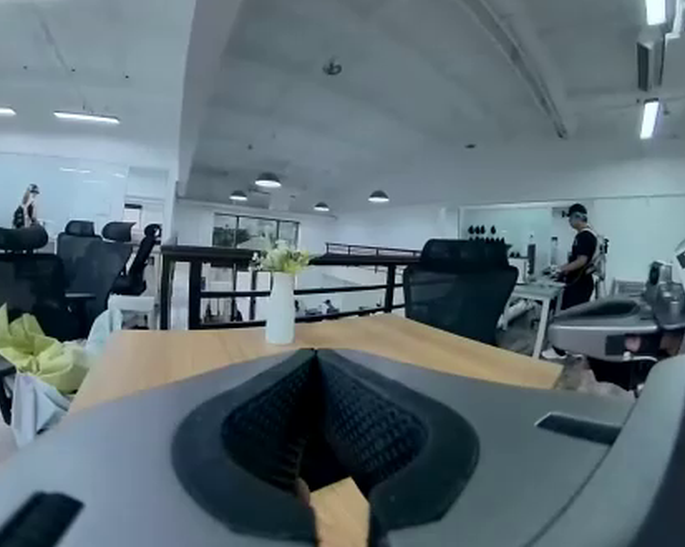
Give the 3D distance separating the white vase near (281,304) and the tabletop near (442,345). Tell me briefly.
I'd say 589 mm.
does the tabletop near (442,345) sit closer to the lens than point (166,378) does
nope
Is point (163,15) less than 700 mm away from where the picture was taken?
nope
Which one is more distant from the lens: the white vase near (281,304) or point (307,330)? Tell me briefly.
It's point (307,330).
